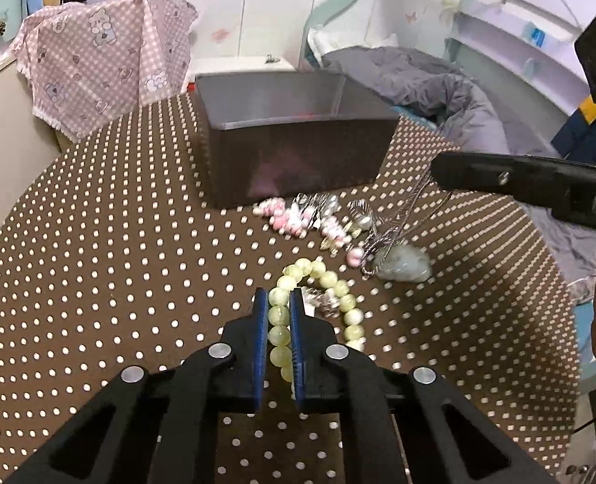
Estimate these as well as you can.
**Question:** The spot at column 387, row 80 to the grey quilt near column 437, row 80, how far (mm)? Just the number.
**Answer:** 241

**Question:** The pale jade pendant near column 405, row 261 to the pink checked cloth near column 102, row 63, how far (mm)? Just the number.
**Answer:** 984

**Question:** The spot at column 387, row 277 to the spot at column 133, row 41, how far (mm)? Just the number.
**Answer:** 930

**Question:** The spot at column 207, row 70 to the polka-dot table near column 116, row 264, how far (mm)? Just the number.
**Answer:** 1363

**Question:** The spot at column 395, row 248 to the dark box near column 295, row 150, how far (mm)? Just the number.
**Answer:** 97

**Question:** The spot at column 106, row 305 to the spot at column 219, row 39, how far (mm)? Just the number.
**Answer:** 1642

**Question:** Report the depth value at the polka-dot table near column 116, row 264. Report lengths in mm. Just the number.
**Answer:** 153

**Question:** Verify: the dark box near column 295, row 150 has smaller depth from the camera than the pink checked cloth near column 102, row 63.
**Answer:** yes

